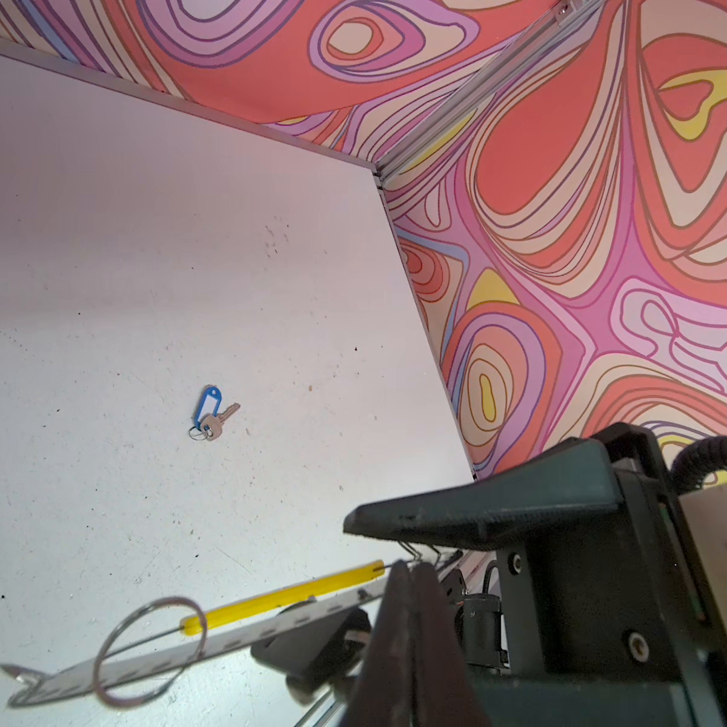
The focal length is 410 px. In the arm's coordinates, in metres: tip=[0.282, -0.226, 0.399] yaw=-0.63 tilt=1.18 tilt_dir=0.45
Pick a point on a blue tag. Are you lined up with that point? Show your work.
Blue tag: at (208, 416)
Where the gripper would land if lowered vertically: (37, 595)
Gap right in the picture ≈ 0.096 m
Gap up in the picture ≈ 0.164 m
Picture right, in the arm's axes = (cos(yaw), sin(yaw)) = (cos(-0.63), sin(-0.63)) = (0.808, -0.589)
Picture up, in the arm's axes = (-sin(yaw), cos(yaw)) = (0.589, 0.808)
Move = gap right × picture right + gap up × picture up = 0.096 × (0.808, -0.589) + 0.164 × (0.589, 0.808) = (0.174, 0.076) m
Goal = tip + move = (0.282, -0.226) + (0.174, 0.076) = (0.456, -0.150) m
Length of the move = √(0.174² + 0.076²) = 0.190 m
Lined up (within 0.02 m)? 0.190 ≥ 0.02, so no
